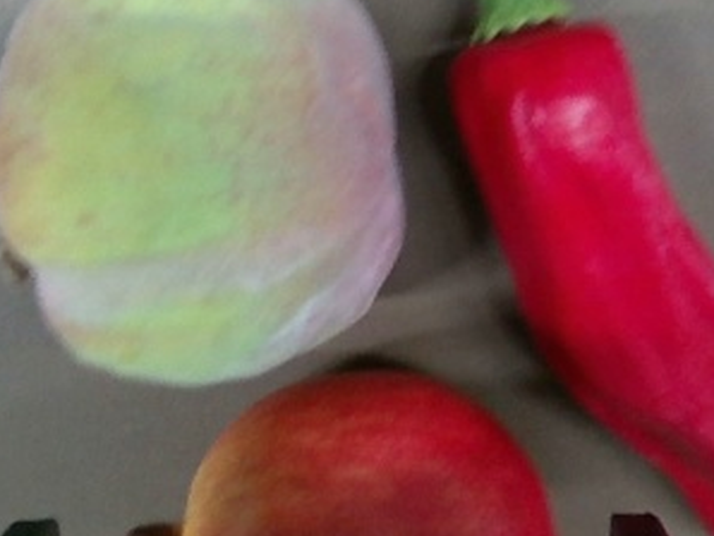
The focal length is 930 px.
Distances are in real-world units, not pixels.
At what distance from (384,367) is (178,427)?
2.04 inches

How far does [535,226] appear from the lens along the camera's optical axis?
16.5 centimetres

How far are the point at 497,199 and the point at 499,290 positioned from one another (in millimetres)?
38

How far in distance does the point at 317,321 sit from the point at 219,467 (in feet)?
0.155

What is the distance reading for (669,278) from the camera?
164mm

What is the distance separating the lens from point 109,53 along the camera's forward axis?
139mm

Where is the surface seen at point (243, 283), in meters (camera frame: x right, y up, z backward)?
(-0.017, -0.002, -0.145)

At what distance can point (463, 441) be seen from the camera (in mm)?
180

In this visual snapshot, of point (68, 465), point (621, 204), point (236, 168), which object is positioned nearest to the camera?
point (236, 168)

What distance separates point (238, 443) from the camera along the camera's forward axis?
0.187 m

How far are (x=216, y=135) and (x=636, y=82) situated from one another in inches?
3.61

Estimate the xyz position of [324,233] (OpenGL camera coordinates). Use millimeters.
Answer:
(-5, 6, -145)

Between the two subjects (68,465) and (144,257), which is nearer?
(144,257)

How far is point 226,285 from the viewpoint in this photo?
0.144 meters

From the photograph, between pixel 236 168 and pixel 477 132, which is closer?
pixel 236 168

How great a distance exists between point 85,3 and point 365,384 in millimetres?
92

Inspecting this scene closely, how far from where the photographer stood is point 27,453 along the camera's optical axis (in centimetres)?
23.2

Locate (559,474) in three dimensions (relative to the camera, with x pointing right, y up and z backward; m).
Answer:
(0.047, -0.048, -0.216)

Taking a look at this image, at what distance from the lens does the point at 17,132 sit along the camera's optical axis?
0.140 metres

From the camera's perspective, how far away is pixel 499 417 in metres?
0.214

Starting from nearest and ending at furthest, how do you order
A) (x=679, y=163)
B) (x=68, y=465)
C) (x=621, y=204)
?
(x=621, y=204) → (x=679, y=163) → (x=68, y=465)
